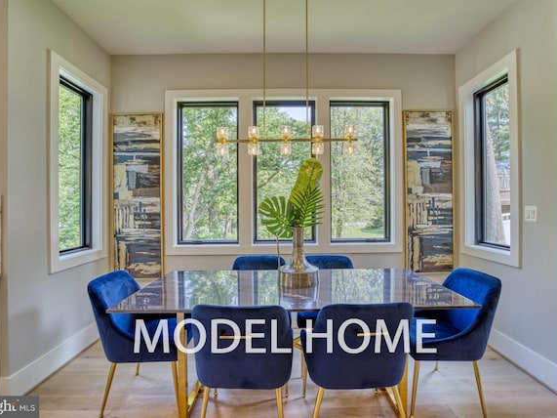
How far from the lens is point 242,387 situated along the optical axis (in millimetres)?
1587

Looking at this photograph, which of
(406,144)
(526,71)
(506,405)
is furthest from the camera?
(406,144)

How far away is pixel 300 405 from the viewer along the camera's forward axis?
2.10 meters

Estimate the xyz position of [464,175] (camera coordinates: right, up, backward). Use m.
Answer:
(1.80, 0.33, -3.22)

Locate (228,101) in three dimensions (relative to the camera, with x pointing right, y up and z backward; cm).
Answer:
(-50, 109, -342)

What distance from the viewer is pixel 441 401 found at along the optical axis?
6.97 feet

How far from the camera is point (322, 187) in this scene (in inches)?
131

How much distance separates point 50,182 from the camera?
251 centimetres

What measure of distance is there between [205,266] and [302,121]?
1758 mm

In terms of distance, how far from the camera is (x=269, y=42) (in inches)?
123

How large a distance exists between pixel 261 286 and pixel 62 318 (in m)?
1.74

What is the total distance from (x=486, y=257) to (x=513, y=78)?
1457 millimetres

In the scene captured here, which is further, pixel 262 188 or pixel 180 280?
pixel 262 188

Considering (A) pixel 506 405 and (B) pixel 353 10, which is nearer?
(A) pixel 506 405

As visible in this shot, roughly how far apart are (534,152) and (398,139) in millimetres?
1182

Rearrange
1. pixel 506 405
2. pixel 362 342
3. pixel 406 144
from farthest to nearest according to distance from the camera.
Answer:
pixel 406 144
pixel 506 405
pixel 362 342

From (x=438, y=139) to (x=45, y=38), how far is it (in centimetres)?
344

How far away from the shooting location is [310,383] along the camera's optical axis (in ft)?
7.81

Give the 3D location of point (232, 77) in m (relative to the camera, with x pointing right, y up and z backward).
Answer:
(-0.45, 1.30, -3.34)

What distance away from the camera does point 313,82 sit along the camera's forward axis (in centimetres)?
333

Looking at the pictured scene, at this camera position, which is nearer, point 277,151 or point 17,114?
point 17,114

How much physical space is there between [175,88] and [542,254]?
3390 millimetres

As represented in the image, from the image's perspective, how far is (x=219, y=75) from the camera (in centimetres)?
335
